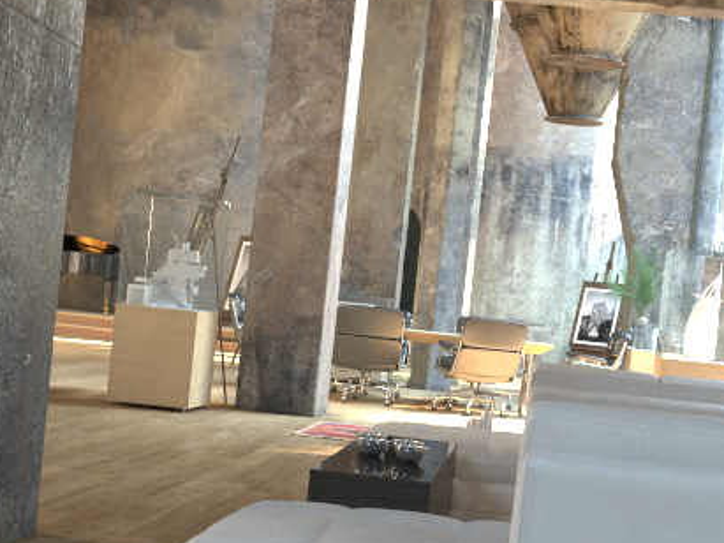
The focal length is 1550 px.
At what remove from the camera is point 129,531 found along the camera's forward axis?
544cm

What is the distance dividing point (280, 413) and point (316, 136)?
2118mm

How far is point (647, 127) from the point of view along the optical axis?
17.9 meters

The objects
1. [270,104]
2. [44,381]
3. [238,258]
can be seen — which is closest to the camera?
[44,381]

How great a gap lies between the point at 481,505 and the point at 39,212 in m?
2.28

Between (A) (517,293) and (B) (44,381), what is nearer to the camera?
(B) (44,381)

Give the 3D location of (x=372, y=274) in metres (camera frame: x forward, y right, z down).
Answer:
(18.72, 0.13, 0.04)

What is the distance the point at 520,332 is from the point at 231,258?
12486 mm

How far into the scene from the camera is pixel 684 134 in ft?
58.6

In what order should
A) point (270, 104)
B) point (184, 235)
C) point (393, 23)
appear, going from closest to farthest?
point (270, 104), point (393, 23), point (184, 235)

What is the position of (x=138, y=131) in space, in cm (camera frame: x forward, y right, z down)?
(2581, -370, -230)

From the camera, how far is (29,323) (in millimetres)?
4955

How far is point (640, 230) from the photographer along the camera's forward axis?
1788cm

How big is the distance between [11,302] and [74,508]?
1354mm

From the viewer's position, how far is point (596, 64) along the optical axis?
645 inches

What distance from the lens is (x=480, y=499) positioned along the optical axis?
6.24 meters

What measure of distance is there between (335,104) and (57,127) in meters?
6.83

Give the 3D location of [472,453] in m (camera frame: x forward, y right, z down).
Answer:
(6.25, 0.45, 0.74)

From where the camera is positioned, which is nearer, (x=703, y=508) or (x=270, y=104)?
(x=703, y=508)

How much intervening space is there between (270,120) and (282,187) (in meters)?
0.52

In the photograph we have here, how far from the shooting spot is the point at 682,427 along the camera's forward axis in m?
3.08

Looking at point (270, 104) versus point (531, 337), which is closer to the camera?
point (270, 104)

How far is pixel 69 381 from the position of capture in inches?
513
